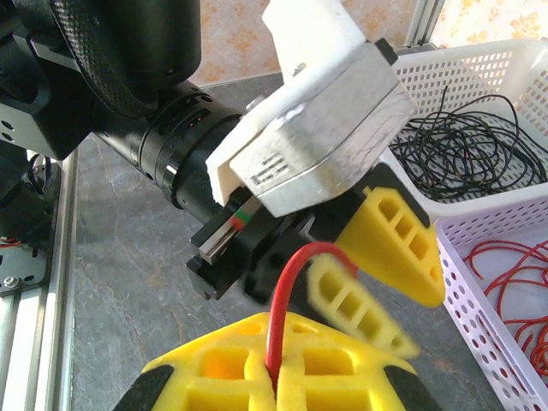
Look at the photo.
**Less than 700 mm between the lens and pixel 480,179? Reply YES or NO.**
YES

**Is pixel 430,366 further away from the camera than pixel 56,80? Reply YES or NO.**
YES

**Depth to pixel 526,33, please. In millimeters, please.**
Approximately 540 mm

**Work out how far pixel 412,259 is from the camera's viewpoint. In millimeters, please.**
Approximately 151 mm

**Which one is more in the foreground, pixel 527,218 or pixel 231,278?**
Pixel 231,278

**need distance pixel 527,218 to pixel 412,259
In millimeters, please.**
Approximately 335 mm

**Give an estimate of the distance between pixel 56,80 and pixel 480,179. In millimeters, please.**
Approximately 499 mm

